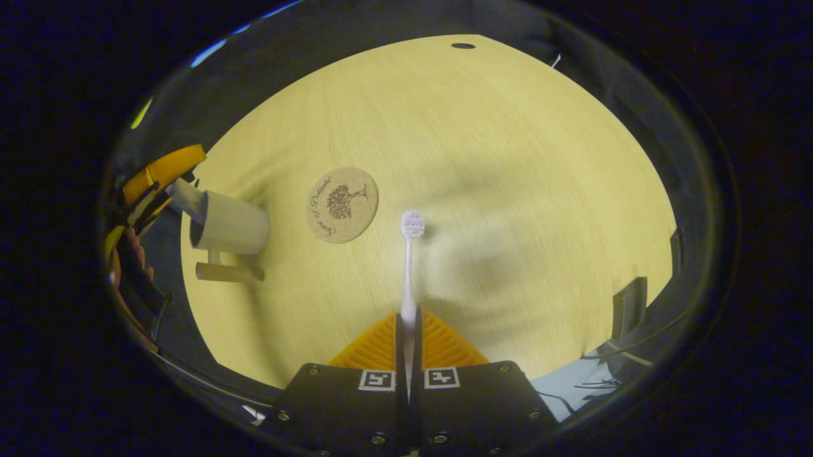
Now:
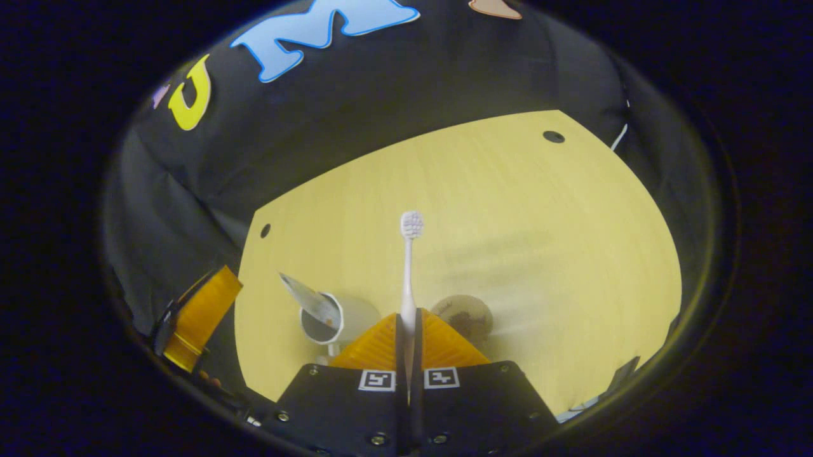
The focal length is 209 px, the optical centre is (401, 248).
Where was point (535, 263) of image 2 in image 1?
[423, 131]
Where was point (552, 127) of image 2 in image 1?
[463, 40]
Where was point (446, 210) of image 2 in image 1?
[335, 110]
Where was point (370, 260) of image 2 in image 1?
[269, 170]
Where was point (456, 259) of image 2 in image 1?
[339, 144]
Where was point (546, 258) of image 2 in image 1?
[437, 125]
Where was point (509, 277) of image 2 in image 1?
[393, 147]
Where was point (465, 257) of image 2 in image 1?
[347, 140]
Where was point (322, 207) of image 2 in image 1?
[239, 145]
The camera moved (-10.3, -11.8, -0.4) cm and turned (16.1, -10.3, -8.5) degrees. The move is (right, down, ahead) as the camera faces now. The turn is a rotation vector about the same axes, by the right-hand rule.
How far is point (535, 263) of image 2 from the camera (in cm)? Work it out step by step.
Same point in image 1: (423, 131)
Lens distortion: too large to triangulate
Depth ~ 26.0 cm
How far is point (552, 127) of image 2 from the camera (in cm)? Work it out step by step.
Same point in image 1: (463, 40)
Lens distortion: too large to triangulate
Depth ~ 34.5 cm
